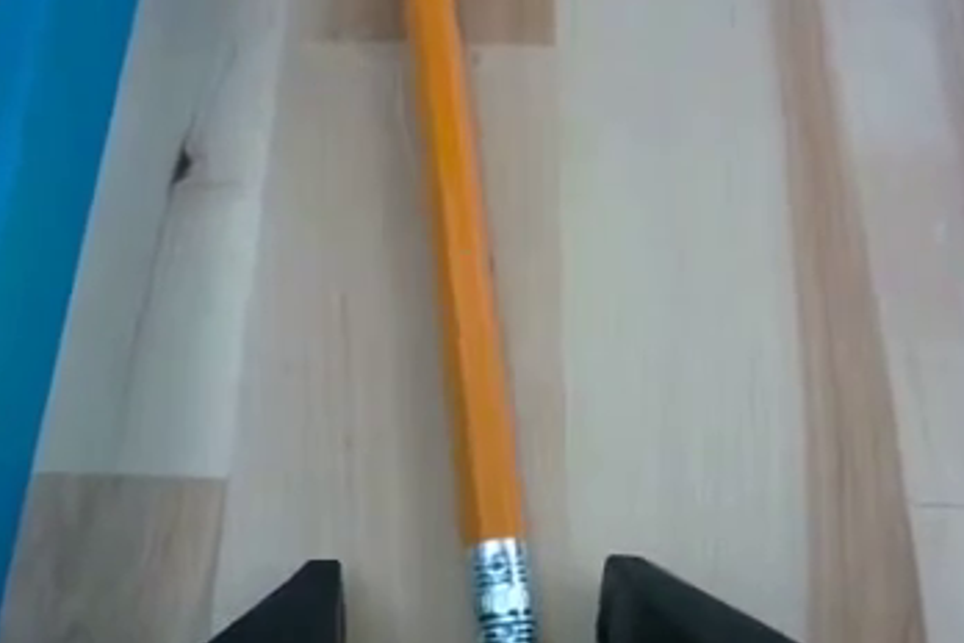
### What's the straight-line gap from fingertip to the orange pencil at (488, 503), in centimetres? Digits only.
2.0

